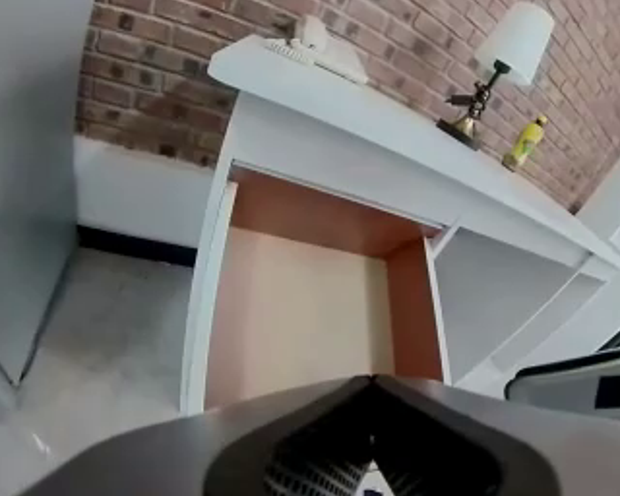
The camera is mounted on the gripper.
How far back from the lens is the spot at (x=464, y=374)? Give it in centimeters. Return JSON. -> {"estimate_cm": 87.5}
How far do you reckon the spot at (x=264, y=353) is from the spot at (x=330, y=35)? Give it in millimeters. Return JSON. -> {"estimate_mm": 712}
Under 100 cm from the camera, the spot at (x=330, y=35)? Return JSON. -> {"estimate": true}
